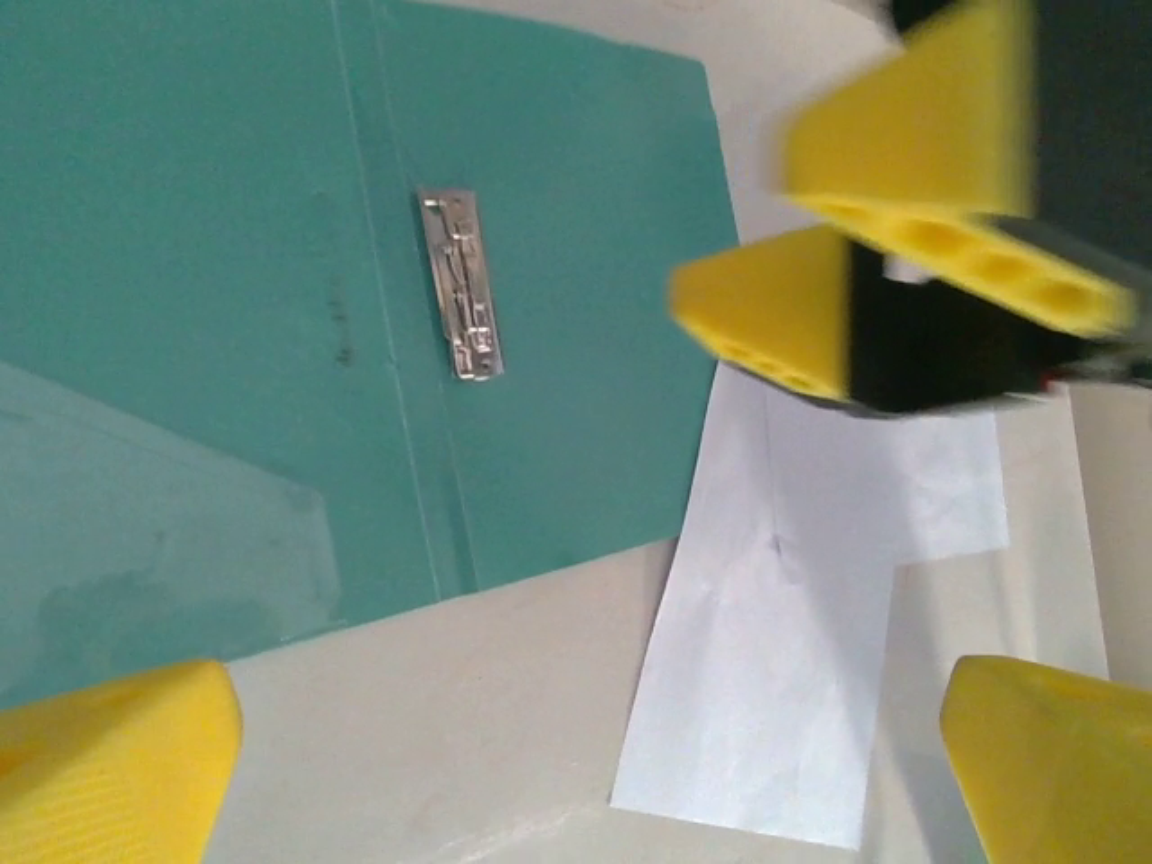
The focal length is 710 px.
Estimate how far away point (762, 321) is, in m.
0.217
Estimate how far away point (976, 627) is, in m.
0.575
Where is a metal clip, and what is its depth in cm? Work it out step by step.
Pixel: (450, 215)
Edge pixels: (445, 190), (480, 381)
Apparent size = √((480 - 445)² + (381 - 190)²) = 194 px
Actual size ≈ 10.0 cm
Depth = focal length × actual size / apparent size = 710 × 10.0 / 194 = 36.6 cm
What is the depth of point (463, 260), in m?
0.361
